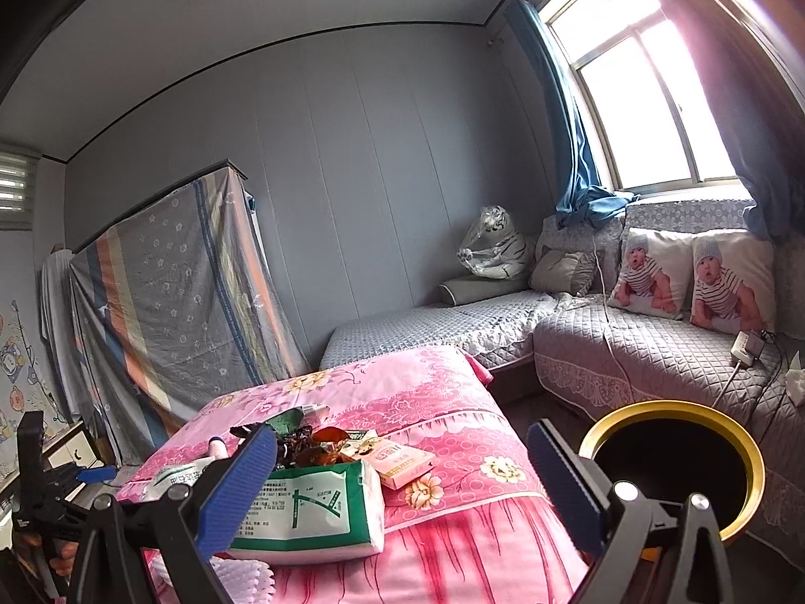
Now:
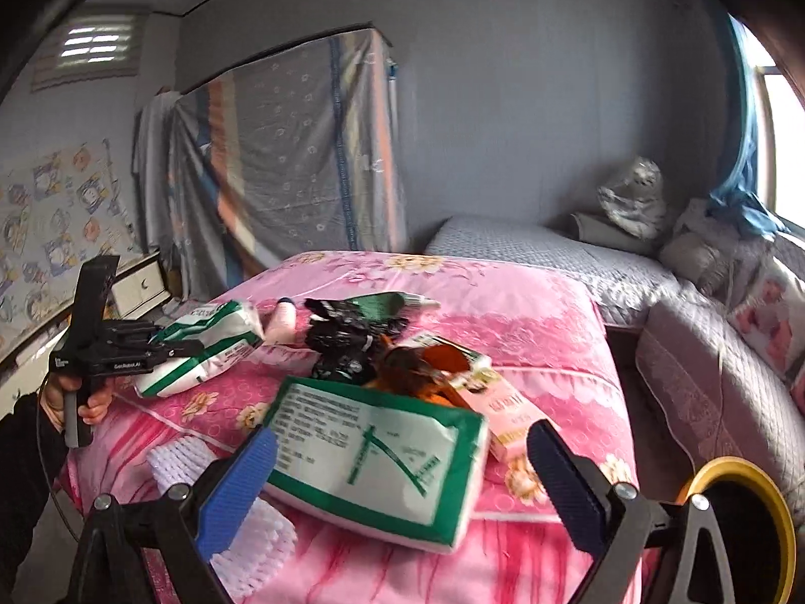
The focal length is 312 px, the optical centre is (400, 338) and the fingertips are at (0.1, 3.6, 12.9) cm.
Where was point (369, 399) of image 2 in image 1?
[289, 475]
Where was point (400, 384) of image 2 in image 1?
[308, 463]
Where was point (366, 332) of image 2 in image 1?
[281, 442]
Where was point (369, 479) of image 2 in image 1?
[304, 520]
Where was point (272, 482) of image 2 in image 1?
[246, 547]
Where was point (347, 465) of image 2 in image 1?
[289, 518]
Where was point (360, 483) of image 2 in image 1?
[299, 525]
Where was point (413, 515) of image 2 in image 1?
[337, 529]
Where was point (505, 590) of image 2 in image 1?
[430, 564]
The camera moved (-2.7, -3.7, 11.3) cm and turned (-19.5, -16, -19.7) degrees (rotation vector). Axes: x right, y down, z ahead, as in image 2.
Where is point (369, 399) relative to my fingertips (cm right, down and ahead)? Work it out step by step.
Match in image 1: (289, 475)
Lens distortion: too large to triangulate
Depth by eye ≈ 20.2 cm
Right of the camera = (x − centre x) × depth / focal length = (369 − 400) × 20.2 / 312 = -2.0 cm
Down from the camera = (y − centre y) × depth / focal length = (399 − 338) × 20.2 / 312 = 3.9 cm
From the fingertips = (right, down, depth) − fingertips = (-2.0, 3.9, 20.2) − (0.1, 3.6, 12.9) = (-2.1, 0.3, 7.3) cm
Would the fingertips close on that exact spot? no
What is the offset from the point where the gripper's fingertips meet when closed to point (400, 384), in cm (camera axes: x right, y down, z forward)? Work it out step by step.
Match in image 1: (308, 463)
Lens distortion: too large to triangulate
Depth by eye ≈ 22.1 cm
Right of the camera = (x − centre x) × depth / focal length = (400 − 400) × 22.1 / 312 = 0.0 cm
Down from the camera = (y − centre y) × depth / focal length = (384 − 338) × 22.1 / 312 = 3.3 cm
From the fingertips = (right, down, depth) − fingertips = (0.0, 3.3, 22.1) − (0.1, 3.6, 12.9) = (-0.1, -0.3, 9.2) cm
Would the fingertips close on that exact spot? no
